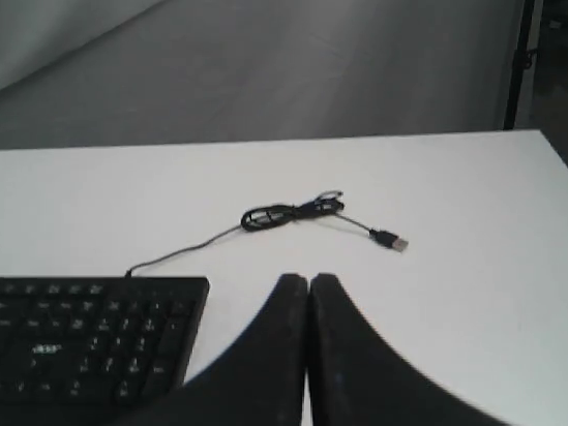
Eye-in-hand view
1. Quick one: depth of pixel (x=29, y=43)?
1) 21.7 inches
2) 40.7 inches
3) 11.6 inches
2)
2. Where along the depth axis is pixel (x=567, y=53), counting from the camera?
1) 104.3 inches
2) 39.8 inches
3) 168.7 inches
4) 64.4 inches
1)
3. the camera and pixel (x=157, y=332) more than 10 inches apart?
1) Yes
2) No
1)
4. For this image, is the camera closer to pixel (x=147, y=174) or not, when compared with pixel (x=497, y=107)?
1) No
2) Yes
2)
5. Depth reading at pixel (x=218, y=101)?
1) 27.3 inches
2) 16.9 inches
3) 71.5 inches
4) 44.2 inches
4)
